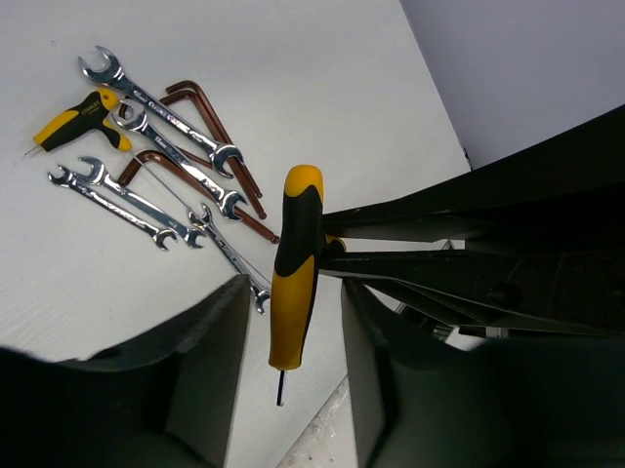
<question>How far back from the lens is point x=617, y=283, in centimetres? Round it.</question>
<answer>10 centimetres</answer>
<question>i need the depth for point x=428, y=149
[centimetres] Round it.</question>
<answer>62 centimetres</answer>
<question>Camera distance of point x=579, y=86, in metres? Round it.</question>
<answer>0.55 metres</answer>
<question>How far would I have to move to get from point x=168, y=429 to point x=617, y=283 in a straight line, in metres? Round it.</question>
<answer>0.11 metres</answer>
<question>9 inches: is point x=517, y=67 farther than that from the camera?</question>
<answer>Yes</answer>
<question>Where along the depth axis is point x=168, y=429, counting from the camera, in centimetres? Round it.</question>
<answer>6 centimetres</answer>
